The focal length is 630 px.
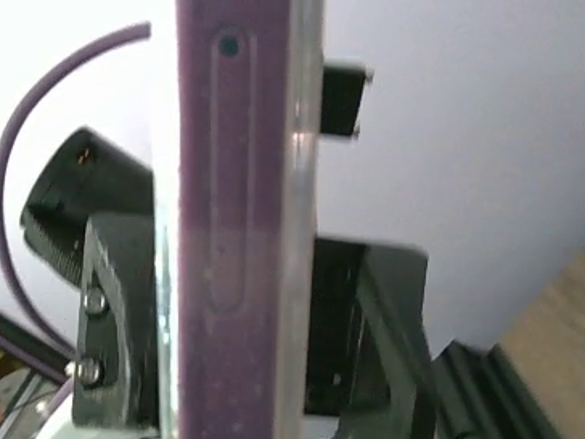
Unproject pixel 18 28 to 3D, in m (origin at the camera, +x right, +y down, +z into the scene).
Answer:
(-0.266, -0.186, 0.598)

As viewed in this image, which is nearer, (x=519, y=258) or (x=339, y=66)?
(x=339, y=66)

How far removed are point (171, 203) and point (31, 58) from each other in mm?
638

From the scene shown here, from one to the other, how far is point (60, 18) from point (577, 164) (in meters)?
0.520

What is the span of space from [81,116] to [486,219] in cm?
42.1

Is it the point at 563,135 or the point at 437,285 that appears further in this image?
the point at 437,285

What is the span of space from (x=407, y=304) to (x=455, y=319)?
56.3 centimetres

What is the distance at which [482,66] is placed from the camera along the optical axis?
0.630 metres

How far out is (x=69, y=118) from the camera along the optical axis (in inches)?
24.07

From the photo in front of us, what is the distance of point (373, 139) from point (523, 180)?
15.4 cm

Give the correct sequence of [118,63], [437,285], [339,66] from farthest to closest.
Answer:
[437,285] > [118,63] > [339,66]

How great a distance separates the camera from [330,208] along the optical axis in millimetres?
667

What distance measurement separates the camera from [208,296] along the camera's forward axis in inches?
1.68

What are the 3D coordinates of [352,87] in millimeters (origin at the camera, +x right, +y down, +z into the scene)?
(18, -40, 201)

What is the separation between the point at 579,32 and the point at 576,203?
0.160 meters

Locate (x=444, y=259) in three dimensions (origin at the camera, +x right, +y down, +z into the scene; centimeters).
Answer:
(15.7, 4.4, 68.1)

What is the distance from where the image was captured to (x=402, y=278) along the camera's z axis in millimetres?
176

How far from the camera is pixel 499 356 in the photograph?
0.610 metres

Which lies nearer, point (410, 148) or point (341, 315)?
point (341, 315)

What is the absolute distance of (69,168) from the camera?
0.264 meters

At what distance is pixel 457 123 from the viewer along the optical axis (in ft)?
2.111

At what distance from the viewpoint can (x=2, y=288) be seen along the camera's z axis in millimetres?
691

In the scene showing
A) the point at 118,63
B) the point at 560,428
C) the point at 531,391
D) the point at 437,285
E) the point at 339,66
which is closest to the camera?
the point at 339,66
